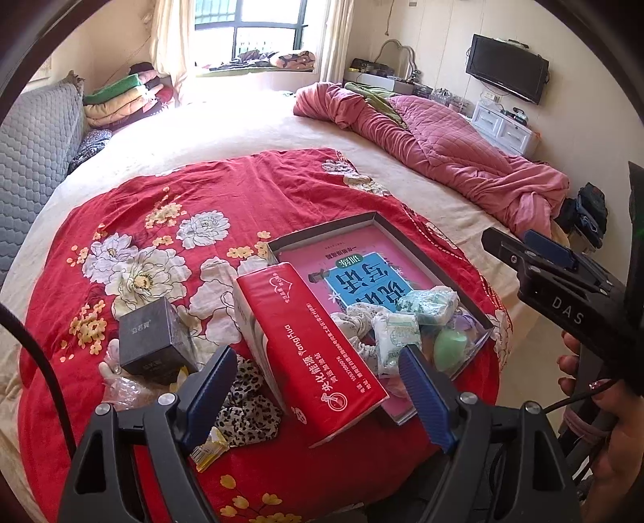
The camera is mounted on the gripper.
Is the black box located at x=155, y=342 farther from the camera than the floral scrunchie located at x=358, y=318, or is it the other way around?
the floral scrunchie

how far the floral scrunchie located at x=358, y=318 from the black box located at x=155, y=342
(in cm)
approx. 23.8 centimetres

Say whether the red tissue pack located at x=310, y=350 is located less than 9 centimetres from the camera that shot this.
no

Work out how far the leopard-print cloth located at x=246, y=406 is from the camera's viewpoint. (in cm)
approx. 22.7 centimetres

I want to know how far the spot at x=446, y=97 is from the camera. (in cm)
approx. 174.1 centimetres

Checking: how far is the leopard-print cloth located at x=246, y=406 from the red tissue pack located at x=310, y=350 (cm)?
approx. 10.1 centimetres

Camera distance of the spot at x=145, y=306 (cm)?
approx. 24.2 centimetres

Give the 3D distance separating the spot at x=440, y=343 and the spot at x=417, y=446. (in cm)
approx. 13.1 centimetres

